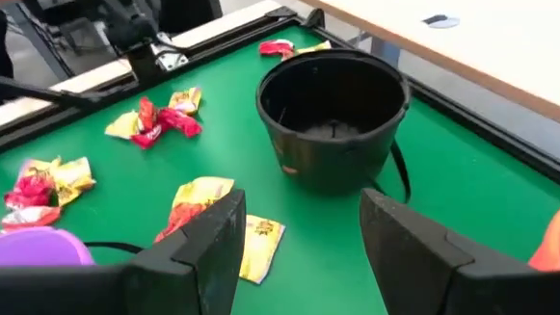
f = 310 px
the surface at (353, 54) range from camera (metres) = 0.42
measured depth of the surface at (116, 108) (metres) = 0.63
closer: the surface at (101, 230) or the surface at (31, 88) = surface at (101, 230)
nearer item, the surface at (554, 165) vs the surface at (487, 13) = surface at (554, 165)
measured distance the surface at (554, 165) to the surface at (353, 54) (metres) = 0.29
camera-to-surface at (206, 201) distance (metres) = 0.43
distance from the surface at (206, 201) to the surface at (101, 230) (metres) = 0.16
